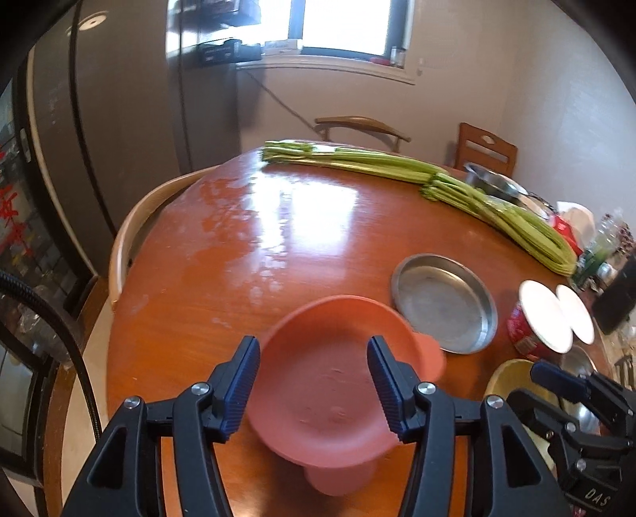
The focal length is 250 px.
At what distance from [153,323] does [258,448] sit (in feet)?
0.54

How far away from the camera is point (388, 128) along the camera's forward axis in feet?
3.43

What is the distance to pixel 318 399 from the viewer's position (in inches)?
7.20

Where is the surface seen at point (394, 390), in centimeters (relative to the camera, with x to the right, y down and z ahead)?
(2.8, 4.0, 7.8)

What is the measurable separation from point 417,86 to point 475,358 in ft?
4.44

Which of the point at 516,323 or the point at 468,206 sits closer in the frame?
the point at 516,323

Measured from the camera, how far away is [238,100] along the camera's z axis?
0.99 metres

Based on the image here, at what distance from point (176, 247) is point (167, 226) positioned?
0.06 meters

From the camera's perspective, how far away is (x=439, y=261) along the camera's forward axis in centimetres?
29.0

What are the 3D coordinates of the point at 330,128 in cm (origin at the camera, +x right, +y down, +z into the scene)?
(7.6, -80.7, 113.8)

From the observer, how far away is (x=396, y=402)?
0.07 meters

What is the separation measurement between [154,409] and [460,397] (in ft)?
0.81

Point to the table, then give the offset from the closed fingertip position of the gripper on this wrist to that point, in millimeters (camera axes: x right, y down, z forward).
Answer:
(239, 255), offset (-95, -63, 160)

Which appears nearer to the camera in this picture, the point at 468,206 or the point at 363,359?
the point at 363,359

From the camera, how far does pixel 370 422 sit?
0.549 feet

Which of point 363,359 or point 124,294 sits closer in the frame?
point 363,359

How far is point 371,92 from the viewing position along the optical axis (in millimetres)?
973

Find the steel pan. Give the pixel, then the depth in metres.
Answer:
(445,302), 0.266 metres

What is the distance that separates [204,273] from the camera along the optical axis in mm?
267
